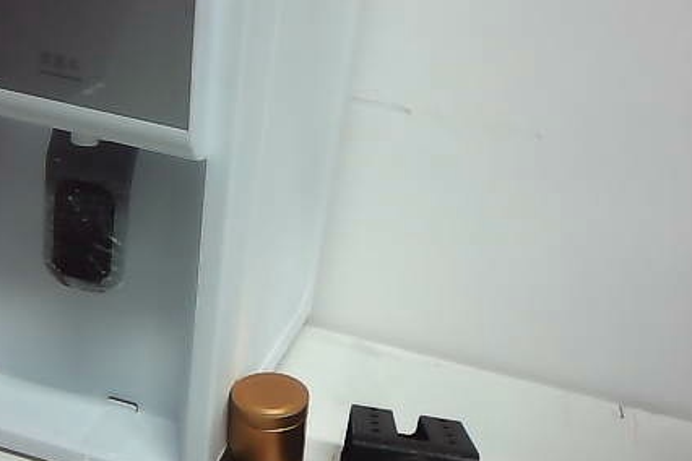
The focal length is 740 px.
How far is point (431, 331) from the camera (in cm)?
63.0
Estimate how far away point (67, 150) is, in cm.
35.5
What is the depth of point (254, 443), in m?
0.422
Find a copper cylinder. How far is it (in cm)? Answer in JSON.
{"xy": [267, 400], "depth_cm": 42.4}
